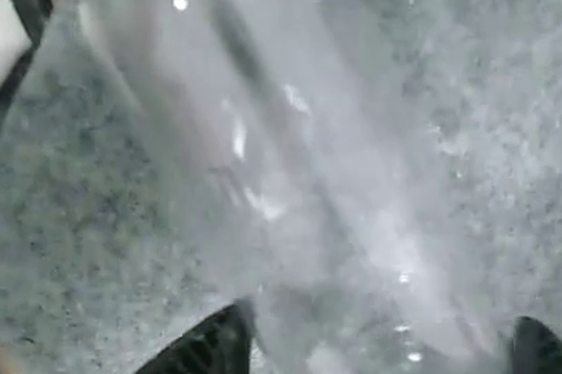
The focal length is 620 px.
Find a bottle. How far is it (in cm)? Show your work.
Pixel: (301, 177)
Edges: (177, 231), (407, 115)
Span in the image = sqrt((407 - 177)**2 + (231 - 115)**2) = 258 px
True span ~ 5.5 cm
Distance from the camera = focal length * true span / span in the image = 620 * 5.5 / 258 = 13.2 cm
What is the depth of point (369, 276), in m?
0.14
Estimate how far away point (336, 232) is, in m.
0.14
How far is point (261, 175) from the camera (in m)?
0.13
